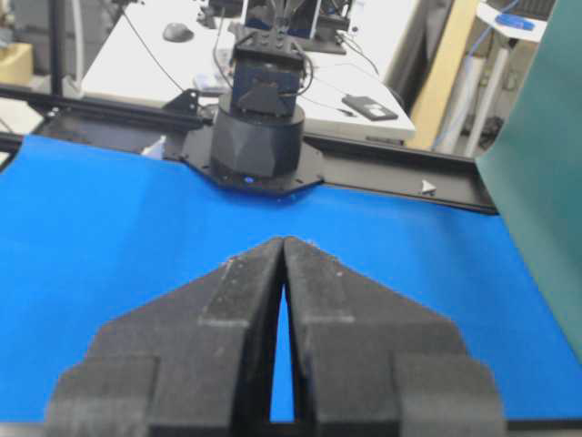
* **front-most of the spot at pixel (203, 86), the spot at pixel (13, 232):** spot at pixel (13, 232)
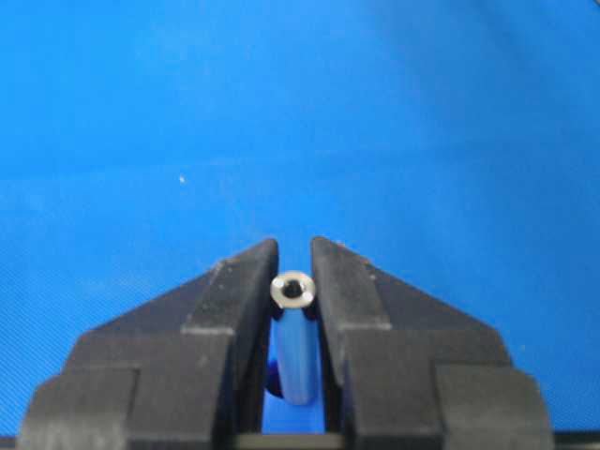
* **front-most of the spot at pixel (448, 250), the spot at pixel (545, 140):** spot at pixel (448, 250)
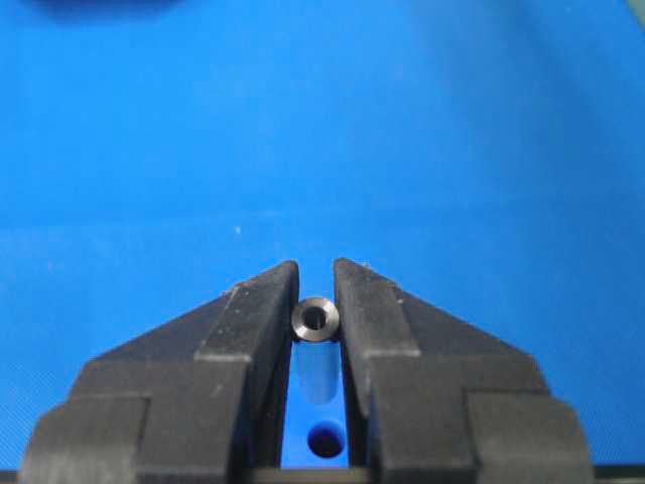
* **front-most of the spot at pixel (43, 442), the spot at pixel (213, 105):** spot at pixel (43, 442)
